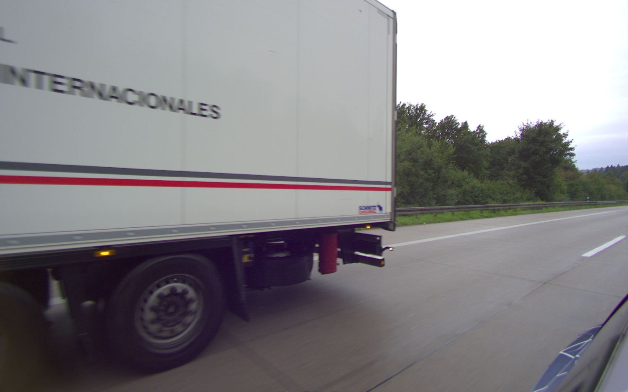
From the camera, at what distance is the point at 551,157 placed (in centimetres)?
3797

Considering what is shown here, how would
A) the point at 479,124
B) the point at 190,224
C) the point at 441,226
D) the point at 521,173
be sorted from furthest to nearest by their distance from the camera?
the point at 479,124 > the point at 521,173 > the point at 441,226 > the point at 190,224

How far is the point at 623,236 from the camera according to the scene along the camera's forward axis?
440 inches

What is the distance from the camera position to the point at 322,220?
3.65 meters

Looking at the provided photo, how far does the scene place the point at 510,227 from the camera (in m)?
14.1

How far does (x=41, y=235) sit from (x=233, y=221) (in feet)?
4.34

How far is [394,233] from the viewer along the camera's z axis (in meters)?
11.6

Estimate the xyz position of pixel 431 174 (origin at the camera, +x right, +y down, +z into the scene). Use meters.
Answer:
(9.93, -1.41, 26.44)

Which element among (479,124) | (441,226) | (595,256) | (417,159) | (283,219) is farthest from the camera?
(479,124)

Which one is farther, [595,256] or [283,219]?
[595,256]

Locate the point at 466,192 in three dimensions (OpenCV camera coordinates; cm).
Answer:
(1434, -1, 2968)

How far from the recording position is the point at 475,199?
29.1m

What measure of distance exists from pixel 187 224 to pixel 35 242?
37.0 inches

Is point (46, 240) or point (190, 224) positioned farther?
point (190, 224)

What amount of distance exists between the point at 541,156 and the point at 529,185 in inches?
134

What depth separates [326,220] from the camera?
368 centimetres

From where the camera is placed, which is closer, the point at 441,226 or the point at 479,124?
the point at 441,226

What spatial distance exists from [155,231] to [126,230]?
7.4 inches

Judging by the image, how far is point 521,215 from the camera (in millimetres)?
22180

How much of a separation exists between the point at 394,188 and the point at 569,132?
3127 centimetres

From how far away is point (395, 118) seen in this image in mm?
4686

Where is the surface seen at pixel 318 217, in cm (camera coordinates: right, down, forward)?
(9, 27, 353)

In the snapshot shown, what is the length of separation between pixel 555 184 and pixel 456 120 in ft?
119
